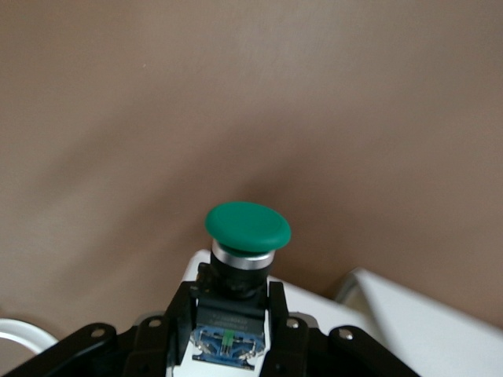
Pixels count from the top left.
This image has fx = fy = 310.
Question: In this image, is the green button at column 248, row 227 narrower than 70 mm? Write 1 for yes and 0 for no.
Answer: 1

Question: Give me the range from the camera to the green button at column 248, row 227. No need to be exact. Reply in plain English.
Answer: Depth: 133 mm.

